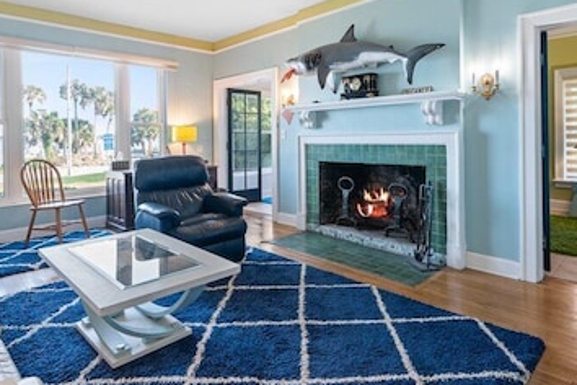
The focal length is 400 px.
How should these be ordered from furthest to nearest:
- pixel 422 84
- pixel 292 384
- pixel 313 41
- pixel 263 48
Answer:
pixel 263 48 > pixel 313 41 > pixel 422 84 > pixel 292 384

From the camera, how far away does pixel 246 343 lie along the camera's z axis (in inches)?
91.8

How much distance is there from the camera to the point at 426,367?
2.06 m

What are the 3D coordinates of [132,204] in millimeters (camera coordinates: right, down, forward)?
(-1758, 103, 4659)

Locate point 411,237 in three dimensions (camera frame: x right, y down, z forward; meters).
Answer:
(1.20, 0.40, 3.87)

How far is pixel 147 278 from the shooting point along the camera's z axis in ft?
7.05

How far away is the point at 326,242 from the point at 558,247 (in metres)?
2.26

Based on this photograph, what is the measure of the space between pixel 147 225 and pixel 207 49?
3.58 meters

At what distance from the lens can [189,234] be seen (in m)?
3.17

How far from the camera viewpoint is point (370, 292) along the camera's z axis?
9.66 ft

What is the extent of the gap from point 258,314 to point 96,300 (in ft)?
3.49

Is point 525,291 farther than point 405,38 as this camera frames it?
No

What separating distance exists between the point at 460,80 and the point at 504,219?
1184mm

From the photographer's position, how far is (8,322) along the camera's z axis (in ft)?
8.65

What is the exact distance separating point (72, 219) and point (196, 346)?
3.43 metres

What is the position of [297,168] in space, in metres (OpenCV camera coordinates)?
(0.12, -0.31, 4.79)

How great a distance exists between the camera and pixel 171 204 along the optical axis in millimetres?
3666

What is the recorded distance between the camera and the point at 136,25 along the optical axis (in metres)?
5.06

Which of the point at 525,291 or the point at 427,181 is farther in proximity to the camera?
the point at 427,181

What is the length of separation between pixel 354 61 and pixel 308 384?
9.33 feet

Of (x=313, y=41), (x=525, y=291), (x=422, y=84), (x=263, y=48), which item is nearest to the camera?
(x=525, y=291)

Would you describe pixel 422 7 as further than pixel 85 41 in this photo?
No

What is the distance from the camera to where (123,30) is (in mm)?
5062
